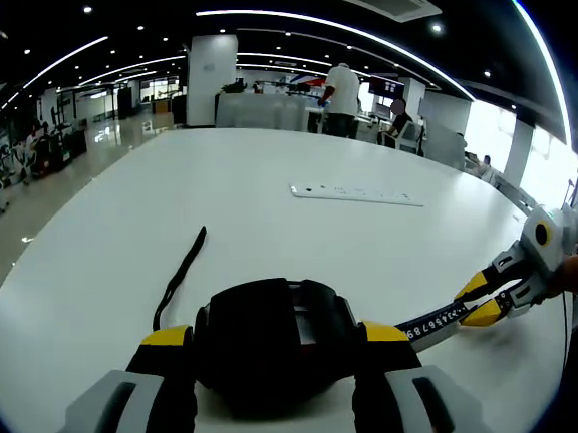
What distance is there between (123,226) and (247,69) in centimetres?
629.3

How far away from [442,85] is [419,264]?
683.9 cm

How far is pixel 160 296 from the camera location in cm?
15.5

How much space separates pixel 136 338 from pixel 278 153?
506 mm

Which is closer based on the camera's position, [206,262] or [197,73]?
[206,262]

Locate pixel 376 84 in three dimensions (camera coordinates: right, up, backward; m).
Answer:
(1.897, 2.838, -3.651)

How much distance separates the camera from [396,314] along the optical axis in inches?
6.77

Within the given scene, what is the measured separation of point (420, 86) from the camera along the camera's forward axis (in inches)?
179.00

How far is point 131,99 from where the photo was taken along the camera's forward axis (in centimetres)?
396.2

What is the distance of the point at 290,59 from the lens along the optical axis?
15.727ft

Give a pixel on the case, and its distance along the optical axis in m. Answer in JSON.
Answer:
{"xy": [276, 342], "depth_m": 0.066}

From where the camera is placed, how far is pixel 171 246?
21.0 centimetres

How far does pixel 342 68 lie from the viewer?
2447 millimetres

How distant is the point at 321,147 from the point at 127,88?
20.893 feet

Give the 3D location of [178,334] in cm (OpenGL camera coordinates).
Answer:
(-5.3, -5.6, -8.1)

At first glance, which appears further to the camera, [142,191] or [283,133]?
[283,133]

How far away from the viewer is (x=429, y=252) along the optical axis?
0.26 meters

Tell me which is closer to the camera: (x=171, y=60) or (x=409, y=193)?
(x=409, y=193)
